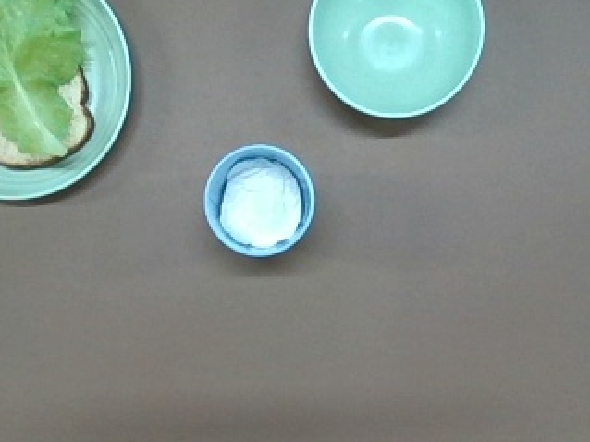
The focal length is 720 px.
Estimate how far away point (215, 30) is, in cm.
60.2
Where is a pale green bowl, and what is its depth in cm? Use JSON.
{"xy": [398, 28], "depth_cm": 58.8}
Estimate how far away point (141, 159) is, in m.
0.612
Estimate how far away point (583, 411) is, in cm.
62.5
